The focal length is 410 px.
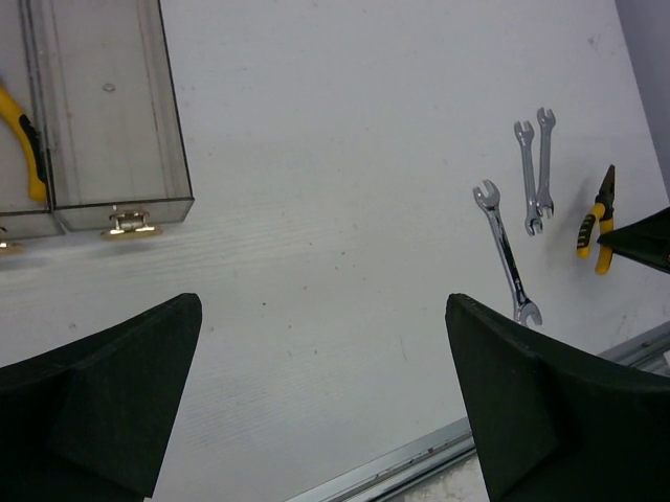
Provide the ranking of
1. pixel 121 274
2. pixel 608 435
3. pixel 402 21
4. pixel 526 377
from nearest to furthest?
pixel 608 435, pixel 526 377, pixel 121 274, pixel 402 21

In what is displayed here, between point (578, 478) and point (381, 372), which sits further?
point (381, 372)

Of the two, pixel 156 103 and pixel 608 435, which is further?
pixel 156 103

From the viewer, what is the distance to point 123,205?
0.26 meters

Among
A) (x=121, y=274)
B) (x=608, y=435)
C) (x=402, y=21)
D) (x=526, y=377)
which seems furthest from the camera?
(x=402, y=21)

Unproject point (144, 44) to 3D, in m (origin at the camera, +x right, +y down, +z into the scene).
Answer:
(-0.156, -0.172, 0.328)

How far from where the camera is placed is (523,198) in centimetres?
49.8

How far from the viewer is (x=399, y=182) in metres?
0.42

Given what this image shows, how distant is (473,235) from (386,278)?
0.13m

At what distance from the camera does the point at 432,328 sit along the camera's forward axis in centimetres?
40.8

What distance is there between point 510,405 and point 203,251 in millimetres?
273

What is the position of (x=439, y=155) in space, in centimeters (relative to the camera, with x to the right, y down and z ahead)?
(11.1, -11.1, 44.7)

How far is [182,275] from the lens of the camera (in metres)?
0.31

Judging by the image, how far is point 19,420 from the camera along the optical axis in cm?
6.6

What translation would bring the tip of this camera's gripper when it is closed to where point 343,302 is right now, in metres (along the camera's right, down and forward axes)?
(0.011, 0.025, 0.220)

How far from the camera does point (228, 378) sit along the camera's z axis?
0.32 metres

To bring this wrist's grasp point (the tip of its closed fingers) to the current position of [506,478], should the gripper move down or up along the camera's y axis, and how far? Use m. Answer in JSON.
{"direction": "down", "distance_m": 0.037}

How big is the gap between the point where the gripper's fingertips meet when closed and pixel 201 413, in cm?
20.9

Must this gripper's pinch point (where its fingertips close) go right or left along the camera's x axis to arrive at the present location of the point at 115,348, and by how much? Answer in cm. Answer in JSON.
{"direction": "left", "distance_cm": 4.5}

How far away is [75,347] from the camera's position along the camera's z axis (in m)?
0.09

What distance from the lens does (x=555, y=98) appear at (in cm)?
55.8

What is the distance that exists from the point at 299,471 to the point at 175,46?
1.200 ft

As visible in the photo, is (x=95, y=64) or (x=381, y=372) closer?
(x=95, y=64)

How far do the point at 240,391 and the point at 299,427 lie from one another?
0.06 meters

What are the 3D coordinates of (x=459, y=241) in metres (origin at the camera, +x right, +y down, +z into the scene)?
(0.131, -0.017, 0.441)

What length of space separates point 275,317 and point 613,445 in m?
0.30
